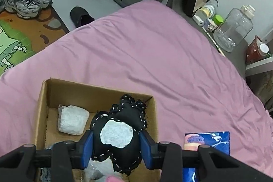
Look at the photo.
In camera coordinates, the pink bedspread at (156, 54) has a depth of 0.437 metres.
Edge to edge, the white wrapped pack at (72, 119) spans 0.043 metres.
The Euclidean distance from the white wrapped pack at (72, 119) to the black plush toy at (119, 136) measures 0.132 metres.
